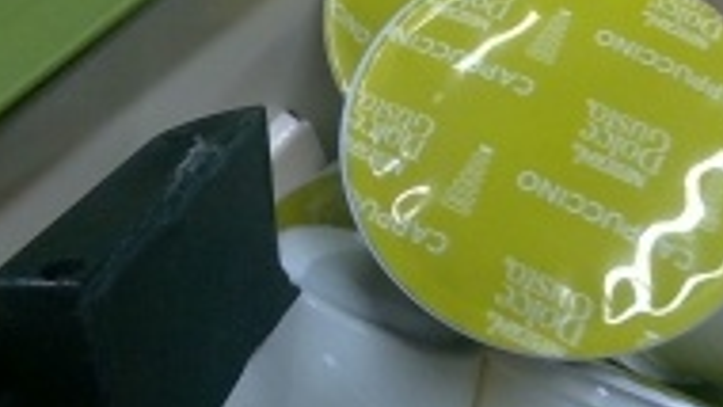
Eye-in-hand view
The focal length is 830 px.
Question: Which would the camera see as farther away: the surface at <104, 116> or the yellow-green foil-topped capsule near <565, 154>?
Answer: The surface at <104, 116>

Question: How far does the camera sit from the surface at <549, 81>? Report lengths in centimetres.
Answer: 9.7 cm

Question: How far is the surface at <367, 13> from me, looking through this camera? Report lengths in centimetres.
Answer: 13.4 cm

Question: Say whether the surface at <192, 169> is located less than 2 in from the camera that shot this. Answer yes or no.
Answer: No

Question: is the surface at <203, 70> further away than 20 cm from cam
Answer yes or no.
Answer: No

